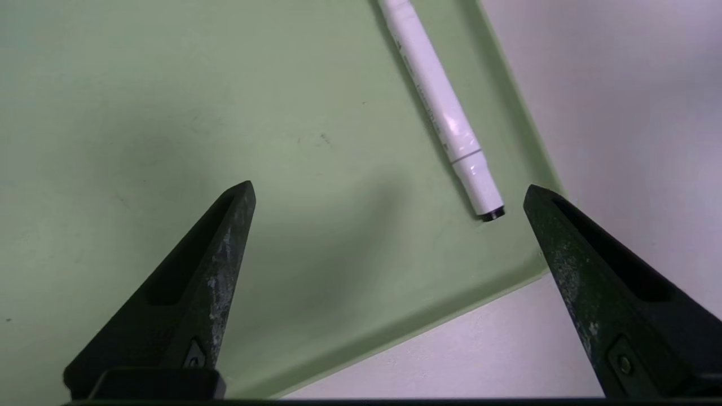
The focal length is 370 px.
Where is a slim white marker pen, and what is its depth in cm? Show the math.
Position in the image: (436, 106)
Opposite edges: (427, 114), (458, 99)
Apparent span = √((458 − 427)² + (114 − 99)²) = 34 px
Physical span ≈ 1.8 cm
Depth = focal length × physical span ÷ apparent span = 370 × 1.8 ÷ 34 = 19.6 cm
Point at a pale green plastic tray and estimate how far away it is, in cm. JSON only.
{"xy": [168, 112], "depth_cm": 19.4}
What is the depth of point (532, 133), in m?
0.204
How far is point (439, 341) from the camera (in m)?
0.198
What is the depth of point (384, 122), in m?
0.204
